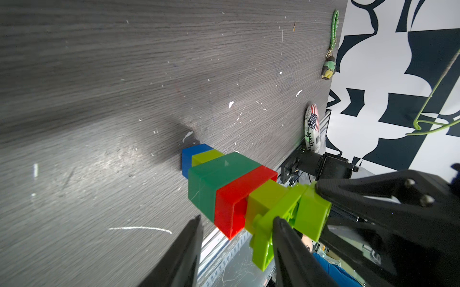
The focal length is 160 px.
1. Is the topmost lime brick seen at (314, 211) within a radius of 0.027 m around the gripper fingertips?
no
